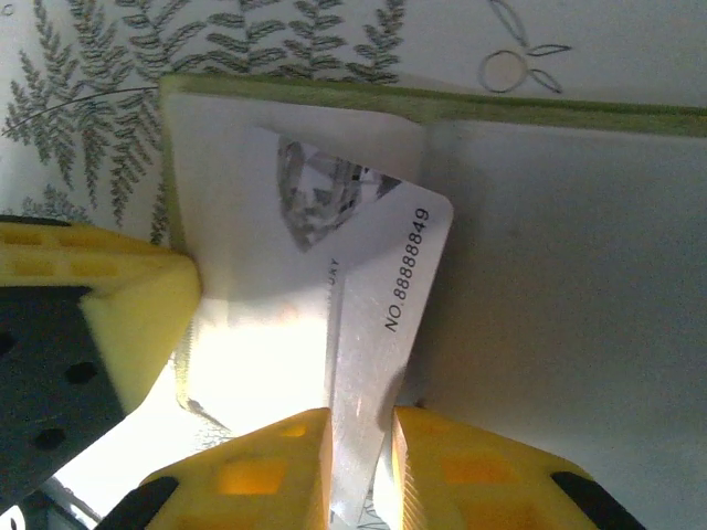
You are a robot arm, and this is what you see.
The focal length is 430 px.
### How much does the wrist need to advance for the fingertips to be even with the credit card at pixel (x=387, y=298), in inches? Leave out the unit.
0.4

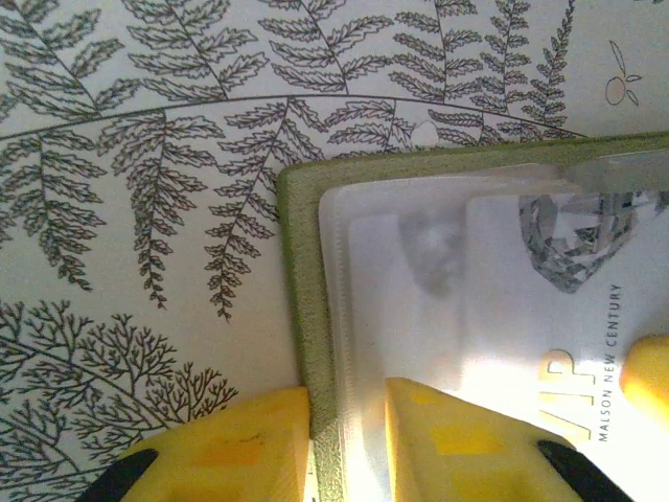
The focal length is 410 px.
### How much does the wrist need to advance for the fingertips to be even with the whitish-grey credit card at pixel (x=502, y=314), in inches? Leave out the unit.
0.6

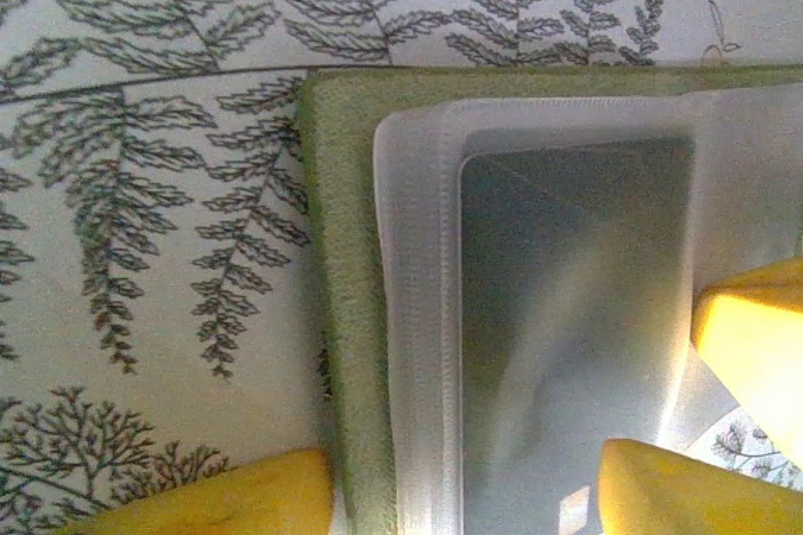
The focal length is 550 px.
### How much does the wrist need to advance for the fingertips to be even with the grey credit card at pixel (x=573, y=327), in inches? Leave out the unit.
1.0

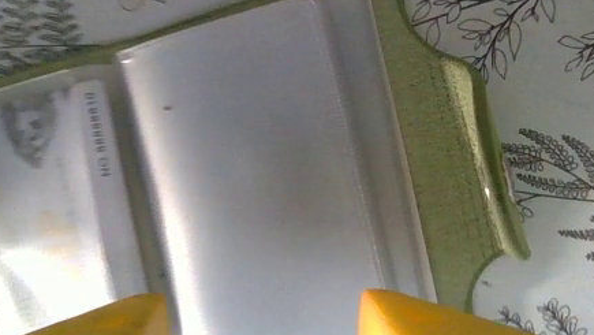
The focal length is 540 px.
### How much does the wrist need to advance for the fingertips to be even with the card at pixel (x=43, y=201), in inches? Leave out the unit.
2.7

